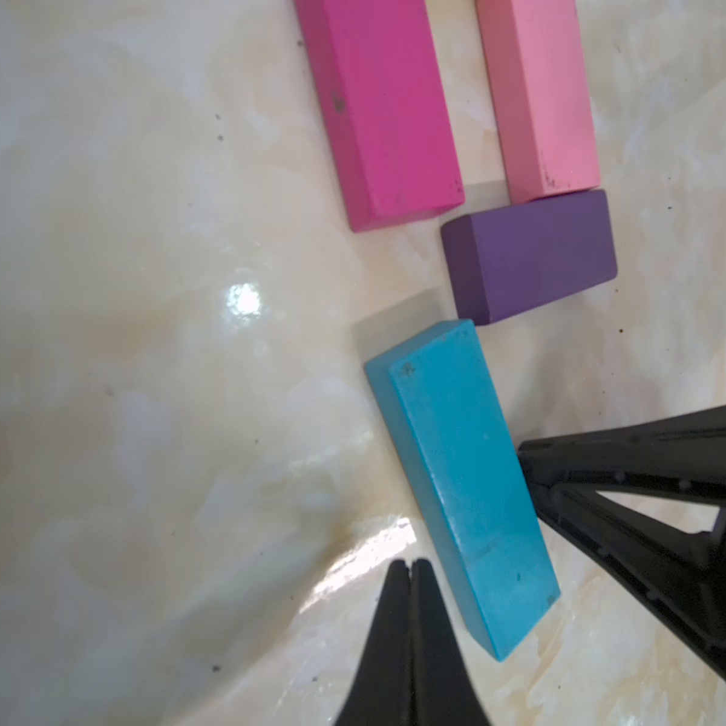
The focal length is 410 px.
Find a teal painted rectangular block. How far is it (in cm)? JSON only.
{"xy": [459, 478], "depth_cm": 10.6}
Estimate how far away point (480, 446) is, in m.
0.11
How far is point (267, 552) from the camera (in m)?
0.10
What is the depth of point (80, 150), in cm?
7.8
